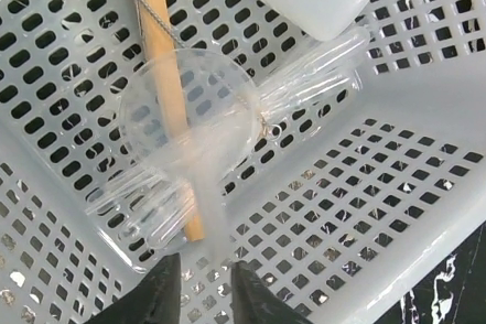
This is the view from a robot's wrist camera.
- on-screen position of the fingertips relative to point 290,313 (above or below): above
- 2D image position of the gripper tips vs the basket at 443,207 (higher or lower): lower
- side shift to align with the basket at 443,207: right 4.3 inches
